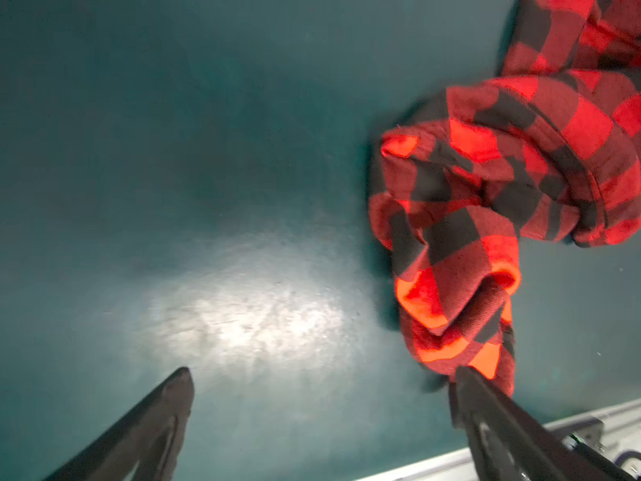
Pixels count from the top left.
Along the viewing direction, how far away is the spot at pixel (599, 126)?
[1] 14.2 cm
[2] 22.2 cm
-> [2]
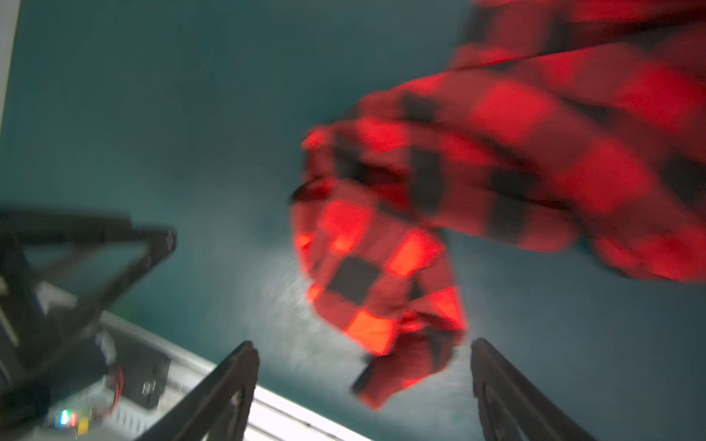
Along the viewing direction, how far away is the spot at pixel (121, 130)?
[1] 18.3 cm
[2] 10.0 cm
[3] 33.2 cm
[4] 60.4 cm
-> [3]
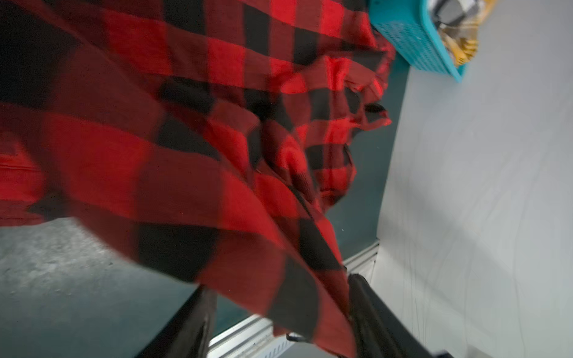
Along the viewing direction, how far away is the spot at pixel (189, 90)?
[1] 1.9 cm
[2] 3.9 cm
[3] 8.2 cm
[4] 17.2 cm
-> [4]
